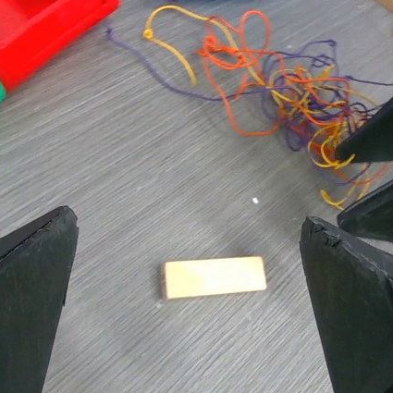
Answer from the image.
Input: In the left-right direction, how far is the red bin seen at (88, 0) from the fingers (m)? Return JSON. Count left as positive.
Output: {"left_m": 0.08}
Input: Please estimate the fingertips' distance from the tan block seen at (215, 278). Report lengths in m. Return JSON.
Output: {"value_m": 0.14}
